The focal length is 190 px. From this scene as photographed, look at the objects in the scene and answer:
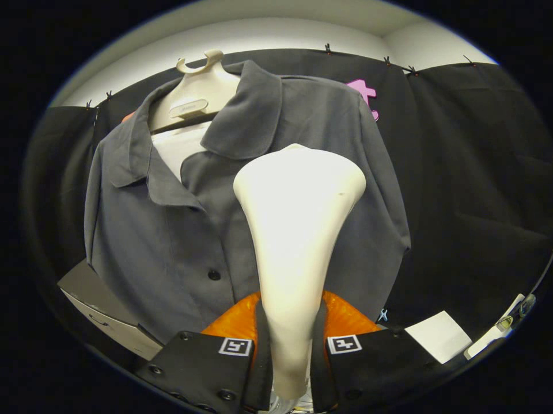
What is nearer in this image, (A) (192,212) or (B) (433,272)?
(A) (192,212)

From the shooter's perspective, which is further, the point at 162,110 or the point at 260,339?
the point at 162,110

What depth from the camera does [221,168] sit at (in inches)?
7.01

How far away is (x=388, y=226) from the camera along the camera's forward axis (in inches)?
6.49

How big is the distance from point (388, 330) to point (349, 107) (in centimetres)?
22.6

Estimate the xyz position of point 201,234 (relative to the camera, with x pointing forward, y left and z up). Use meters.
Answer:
(0.185, 0.078, -0.033)

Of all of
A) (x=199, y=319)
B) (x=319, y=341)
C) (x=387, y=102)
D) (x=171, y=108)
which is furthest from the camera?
(x=387, y=102)

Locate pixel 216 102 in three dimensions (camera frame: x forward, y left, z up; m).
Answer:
(0.179, 0.071, 0.139)

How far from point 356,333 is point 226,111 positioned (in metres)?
0.222

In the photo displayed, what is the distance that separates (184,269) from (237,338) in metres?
0.169

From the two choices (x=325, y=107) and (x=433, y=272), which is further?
(x=433, y=272)

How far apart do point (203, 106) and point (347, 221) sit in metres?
0.211

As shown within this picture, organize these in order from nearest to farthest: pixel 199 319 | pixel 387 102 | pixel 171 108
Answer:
pixel 171 108
pixel 199 319
pixel 387 102

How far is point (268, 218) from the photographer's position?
0.351 ft

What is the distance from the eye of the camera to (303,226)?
0.103m

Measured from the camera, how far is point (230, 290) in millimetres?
200

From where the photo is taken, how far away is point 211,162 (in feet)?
0.573

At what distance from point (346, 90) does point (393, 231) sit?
0.196 meters

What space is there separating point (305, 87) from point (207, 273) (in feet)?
0.902

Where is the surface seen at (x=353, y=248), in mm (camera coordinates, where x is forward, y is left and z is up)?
(184, -81, -50)

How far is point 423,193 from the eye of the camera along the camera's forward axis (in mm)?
773

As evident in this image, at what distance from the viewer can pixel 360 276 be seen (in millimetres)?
184

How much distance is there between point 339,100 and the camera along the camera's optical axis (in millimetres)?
173
